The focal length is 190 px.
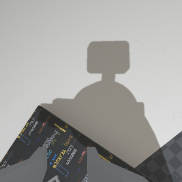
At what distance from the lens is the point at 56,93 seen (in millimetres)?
314

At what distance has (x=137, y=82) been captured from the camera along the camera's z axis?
28.5 centimetres

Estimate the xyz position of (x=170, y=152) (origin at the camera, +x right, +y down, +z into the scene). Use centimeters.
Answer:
(10.0, 7.8, 24.3)

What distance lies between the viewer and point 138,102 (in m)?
0.274

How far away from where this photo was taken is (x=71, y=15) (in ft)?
1.187

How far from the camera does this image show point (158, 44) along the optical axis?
297 mm

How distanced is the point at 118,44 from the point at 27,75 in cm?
17.0

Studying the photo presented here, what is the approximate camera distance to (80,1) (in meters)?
0.368

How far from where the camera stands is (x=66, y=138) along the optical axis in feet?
0.861

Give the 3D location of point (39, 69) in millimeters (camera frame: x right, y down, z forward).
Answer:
(-93, -40, 339)

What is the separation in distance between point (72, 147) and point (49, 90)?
0.358ft

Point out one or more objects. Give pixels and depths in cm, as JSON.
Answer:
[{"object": "book", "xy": [63, 161], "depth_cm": 25.3}]

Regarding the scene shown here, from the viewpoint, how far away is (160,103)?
267 millimetres
